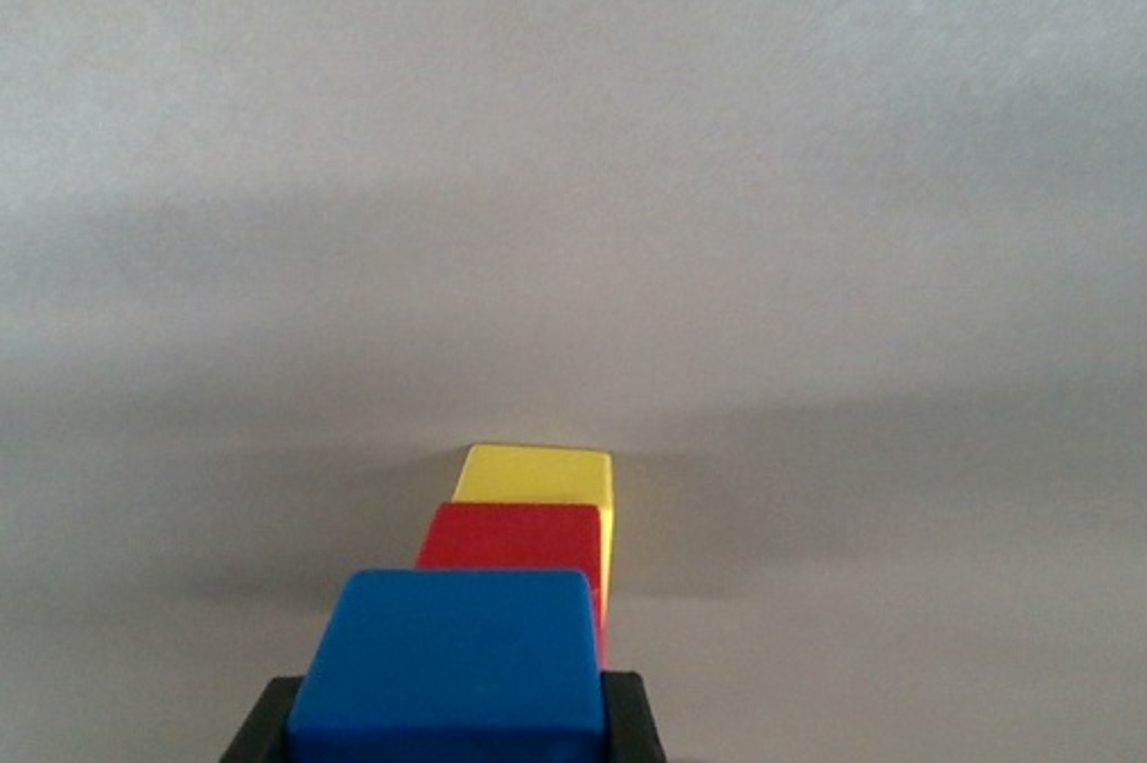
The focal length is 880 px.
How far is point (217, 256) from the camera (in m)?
0.297
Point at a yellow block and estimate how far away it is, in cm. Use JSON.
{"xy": [538, 475], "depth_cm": 28.7}
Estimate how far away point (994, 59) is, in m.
0.258
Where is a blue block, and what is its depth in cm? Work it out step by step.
Location: (445, 709)
Edges: (290, 751), (601, 751)
Span in the image = 601 - 290 = 311 px
Real span ≈ 4.7 cm
Depth = focal length * real span / span in the image = 880 * 4.7 / 311 = 13.3 cm
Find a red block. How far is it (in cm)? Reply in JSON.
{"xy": [511, 538], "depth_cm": 24.1}
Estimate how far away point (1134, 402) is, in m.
0.285
